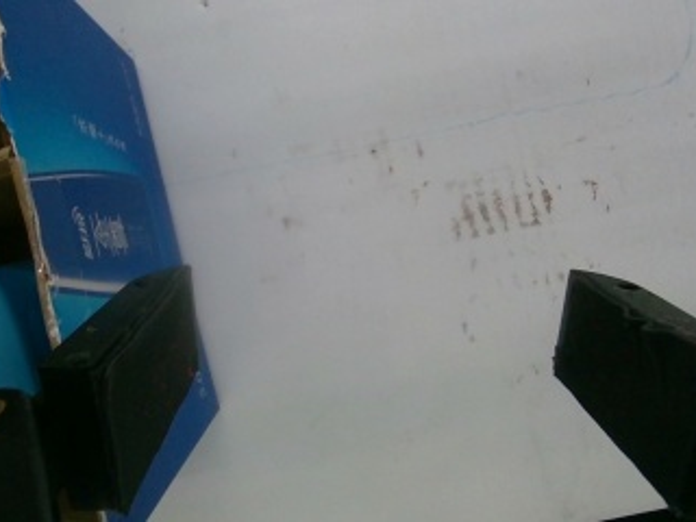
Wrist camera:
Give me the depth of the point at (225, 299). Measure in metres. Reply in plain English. Relative to the camera, the point at (225, 299) sits at a depth of 0.32 metres.
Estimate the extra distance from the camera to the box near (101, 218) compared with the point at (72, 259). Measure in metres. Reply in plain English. The depth gap between the point at (72, 259) and the farther box near (101, 218) is 0.03 metres.
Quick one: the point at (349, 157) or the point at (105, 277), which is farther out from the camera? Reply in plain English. From the camera's viewpoint, the farther of the point at (105, 277) and the point at (349, 157) is the point at (349, 157).
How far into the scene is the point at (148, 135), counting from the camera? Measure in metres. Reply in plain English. The point at (148, 135) has a depth from the camera of 0.30 metres.
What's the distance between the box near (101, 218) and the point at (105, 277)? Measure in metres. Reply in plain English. Going straight from the box near (101, 218) to the point at (105, 277) covers 0.03 metres.
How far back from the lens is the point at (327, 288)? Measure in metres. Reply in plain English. From the lens, the point at (327, 288) is about 0.33 metres away.
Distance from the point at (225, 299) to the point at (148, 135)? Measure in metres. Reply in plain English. Straight-line distance, the point at (148, 135) to the point at (225, 299): 0.12 metres.
